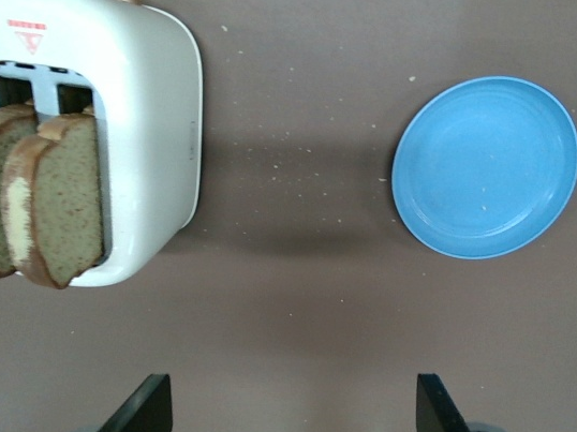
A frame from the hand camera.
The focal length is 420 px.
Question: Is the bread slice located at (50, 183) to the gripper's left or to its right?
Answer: left

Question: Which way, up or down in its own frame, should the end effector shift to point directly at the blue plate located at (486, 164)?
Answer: up

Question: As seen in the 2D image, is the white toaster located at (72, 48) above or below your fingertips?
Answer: above

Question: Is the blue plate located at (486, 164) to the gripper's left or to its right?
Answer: right

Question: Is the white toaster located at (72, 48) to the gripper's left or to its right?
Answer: left

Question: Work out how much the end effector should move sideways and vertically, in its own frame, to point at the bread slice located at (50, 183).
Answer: left: 15.4 cm, then up: 8.0 cm

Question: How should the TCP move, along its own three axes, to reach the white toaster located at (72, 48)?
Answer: left: 15.3 cm, then up: 16.8 cm, then forward: 12.0 cm

